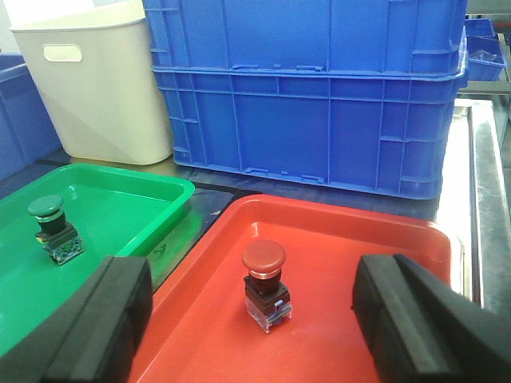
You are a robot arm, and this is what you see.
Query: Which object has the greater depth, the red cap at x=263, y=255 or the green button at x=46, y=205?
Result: green button
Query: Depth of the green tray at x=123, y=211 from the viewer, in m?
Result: 0.558
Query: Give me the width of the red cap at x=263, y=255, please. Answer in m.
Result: 0.034
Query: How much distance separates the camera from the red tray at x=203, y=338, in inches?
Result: 14.2
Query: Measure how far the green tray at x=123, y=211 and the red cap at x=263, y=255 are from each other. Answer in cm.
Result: 29.6
